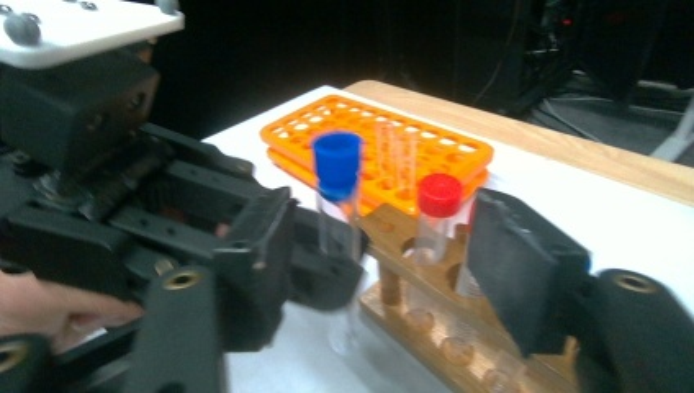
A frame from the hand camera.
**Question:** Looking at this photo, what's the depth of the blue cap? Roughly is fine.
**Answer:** ~0.11 metres

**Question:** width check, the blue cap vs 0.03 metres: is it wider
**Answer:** no

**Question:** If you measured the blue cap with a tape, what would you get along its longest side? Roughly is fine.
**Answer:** ~0.02 metres

